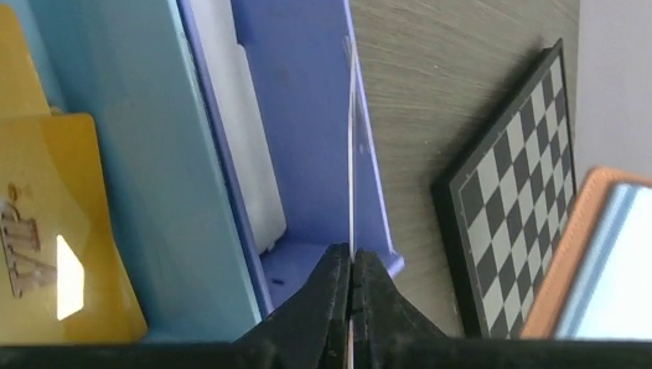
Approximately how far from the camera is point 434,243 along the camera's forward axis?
407 mm

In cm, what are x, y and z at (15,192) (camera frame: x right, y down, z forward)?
(-8.8, 0.2, 15.7)

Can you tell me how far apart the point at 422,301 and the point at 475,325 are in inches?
2.91

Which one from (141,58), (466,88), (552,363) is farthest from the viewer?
(466,88)

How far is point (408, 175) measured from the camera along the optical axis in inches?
14.64

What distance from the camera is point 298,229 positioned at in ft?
0.813

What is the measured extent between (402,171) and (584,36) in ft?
1.707

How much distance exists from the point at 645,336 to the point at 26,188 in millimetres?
256

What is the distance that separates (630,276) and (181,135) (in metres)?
0.199

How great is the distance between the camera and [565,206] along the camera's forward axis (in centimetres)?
62.9

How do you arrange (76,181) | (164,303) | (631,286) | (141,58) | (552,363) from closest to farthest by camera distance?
(552,363) < (141,58) < (76,181) < (164,303) < (631,286)

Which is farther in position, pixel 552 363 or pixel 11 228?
pixel 11 228

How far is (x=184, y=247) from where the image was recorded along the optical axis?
172mm

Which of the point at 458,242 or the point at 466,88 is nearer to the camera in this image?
the point at 458,242

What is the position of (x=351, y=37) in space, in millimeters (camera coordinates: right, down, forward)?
(10, -53, 194)

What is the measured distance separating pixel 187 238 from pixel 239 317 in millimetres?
29

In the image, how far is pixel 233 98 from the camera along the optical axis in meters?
0.221

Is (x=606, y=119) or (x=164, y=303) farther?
(x=606, y=119)

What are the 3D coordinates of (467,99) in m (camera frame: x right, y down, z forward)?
(0.120, -0.071, 0.445)

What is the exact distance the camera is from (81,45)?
0.163 metres

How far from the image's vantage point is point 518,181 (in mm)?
487

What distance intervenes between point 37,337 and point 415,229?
0.267 meters

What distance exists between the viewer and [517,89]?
49.1cm
